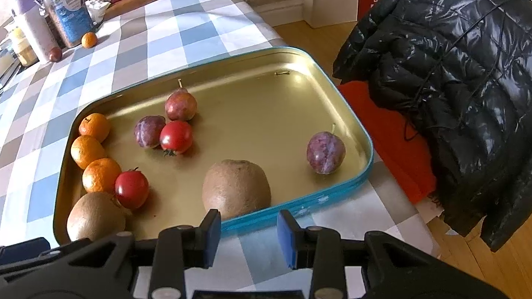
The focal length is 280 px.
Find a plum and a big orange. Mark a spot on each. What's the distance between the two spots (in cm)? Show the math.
Plum: at (325, 150), depth ≈ 23.2 cm
Big orange: at (100, 175), depth ≈ 24.3 cm
Difference across the image ≈ 21.2 cm
Depth difference = 24.3 - 23.2 = 1.1 cm
Straight-line distance = sqrt(difference across the image^2 + depth difference^2) = sqrt(21.2^2 + 1.1^2) = 21.2 cm
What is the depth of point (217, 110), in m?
0.325
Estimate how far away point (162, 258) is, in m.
0.071
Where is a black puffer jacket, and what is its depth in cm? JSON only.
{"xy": [445, 51], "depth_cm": 49.0}
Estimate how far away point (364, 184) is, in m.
0.239
